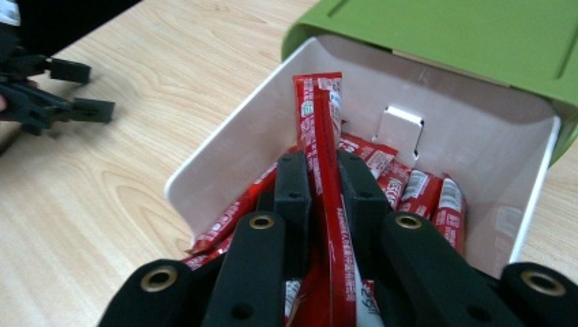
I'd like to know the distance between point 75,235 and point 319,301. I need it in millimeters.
267 millimeters or so.
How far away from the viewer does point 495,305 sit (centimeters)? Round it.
5 centimeters from the camera.
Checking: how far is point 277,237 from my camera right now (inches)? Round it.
It's about 3 inches away.
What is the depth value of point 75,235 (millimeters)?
The depth is 256 millimeters.
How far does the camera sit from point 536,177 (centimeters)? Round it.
Roughly 11 centimeters.
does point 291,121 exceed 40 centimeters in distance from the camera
no
